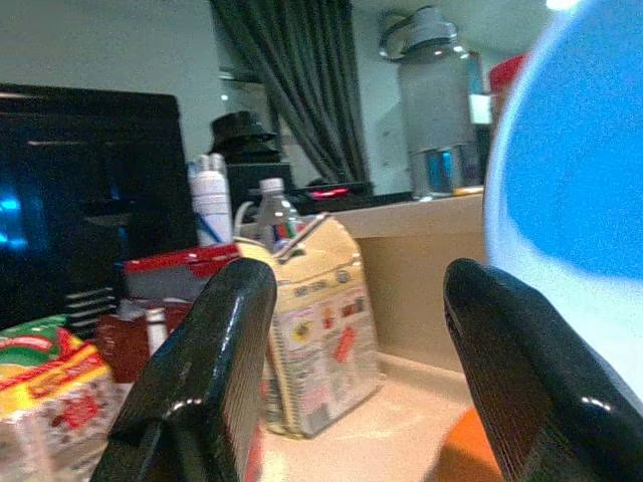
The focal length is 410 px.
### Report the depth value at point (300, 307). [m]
0.445 meters.

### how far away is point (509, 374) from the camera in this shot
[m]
0.069 meters.

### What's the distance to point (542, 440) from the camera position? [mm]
61 millimeters.

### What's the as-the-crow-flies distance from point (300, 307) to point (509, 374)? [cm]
38.4 centimeters.

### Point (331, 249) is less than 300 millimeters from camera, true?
No.

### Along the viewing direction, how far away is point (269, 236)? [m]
0.542 meters.

